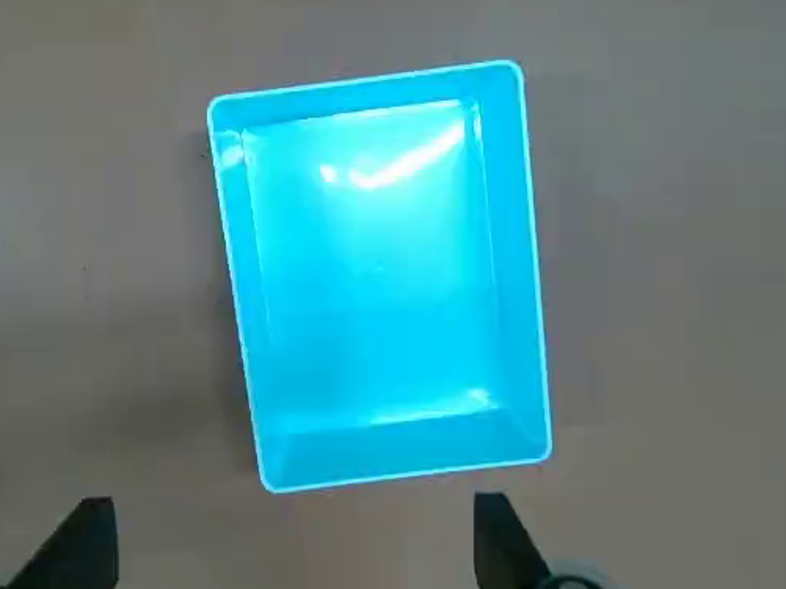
The approach depth from the fingertips to the blue box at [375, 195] is about 17 inches.
The horizontal offset in the image from the tool tip to the blue box is 2 inches to the right.
